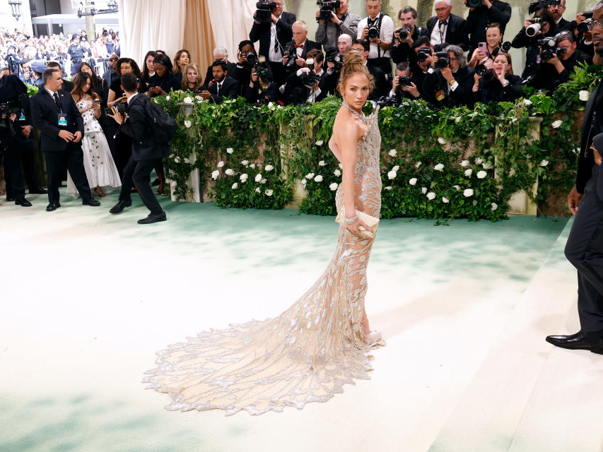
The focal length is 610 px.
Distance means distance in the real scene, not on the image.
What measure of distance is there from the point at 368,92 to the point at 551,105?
138 inches

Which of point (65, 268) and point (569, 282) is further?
point (65, 268)

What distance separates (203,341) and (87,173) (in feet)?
17.9

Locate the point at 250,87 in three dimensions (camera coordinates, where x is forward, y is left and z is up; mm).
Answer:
(7803, 654, 1786)

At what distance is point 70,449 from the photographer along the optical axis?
2741mm

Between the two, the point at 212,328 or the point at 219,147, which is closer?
the point at 212,328

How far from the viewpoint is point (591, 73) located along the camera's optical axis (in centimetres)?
580

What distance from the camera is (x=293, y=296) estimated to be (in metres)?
4.58

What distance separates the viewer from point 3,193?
9.02 meters

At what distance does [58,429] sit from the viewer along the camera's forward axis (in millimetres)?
2906

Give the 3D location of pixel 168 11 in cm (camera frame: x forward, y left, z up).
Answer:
(923, 202, 327)

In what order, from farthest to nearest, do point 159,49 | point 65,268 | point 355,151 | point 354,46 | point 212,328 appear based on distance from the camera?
point 159,49 > point 354,46 > point 65,268 > point 212,328 > point 355,151

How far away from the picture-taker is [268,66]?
7993mm

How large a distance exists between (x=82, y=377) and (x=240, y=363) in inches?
35.7

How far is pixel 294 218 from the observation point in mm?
6929

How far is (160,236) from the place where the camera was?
646 cm

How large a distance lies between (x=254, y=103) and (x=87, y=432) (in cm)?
525

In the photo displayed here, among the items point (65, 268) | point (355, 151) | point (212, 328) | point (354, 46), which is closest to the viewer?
point (355, 151)

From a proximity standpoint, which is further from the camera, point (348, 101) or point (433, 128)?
point (433, 128)

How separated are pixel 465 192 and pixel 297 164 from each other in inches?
75.0

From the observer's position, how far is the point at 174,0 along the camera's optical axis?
926 cm

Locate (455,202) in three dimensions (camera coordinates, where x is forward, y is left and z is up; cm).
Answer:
(656, -166, 26)

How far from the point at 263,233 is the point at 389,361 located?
313 centimetres
